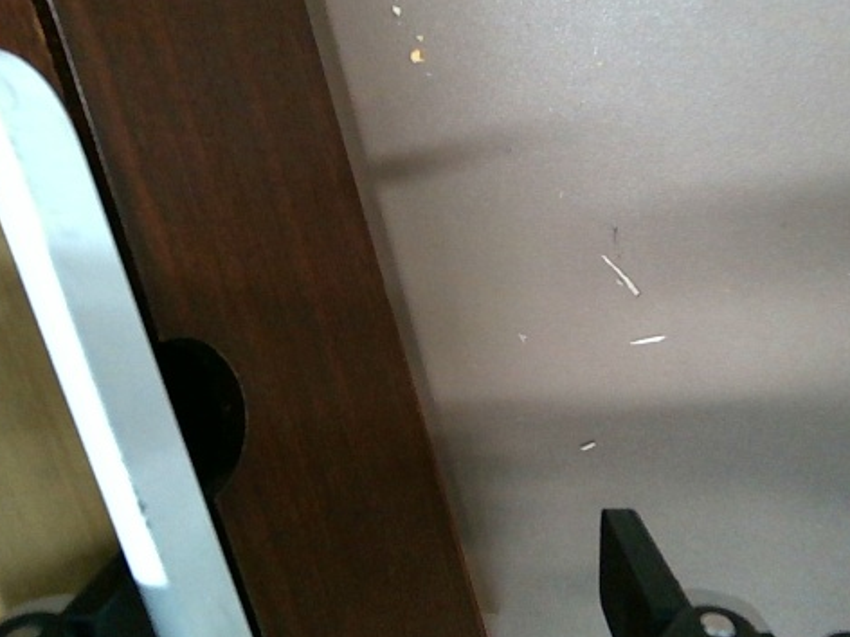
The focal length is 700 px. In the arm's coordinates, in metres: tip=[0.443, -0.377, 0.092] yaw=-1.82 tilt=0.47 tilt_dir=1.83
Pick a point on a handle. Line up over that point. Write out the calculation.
Handle: at (74, 328)
Spot straight below the gripper: (523, 354)
Error right in the image ≈ -0.026 m
Error up in the image ≈ 0.068 m
Image right, in the arm's axes = (cos(yaw), sin(yaw)) = (cos(-1.82), sin(-1.82)) = (-0.247, -0.969)
Image up, in the arm's axes = (-sin(yaw), cos(yaw)) = (0.969, -0.247)
Move = error right · image right + error up · image up = -0.026 · (-0.247, -0.969) + 0.068 · (0.969, -0.247) = (0.072, 0.008) m
New position = tip + move = (0.443, -0.377) + (0.072, 0.008) = (0.515, -0.369) m
Distance to move = √(0.072² + 0.008²) = 0.072 m
Lined up before the move (within 0.02 m)? 0.072 ≥ 0.02, so no
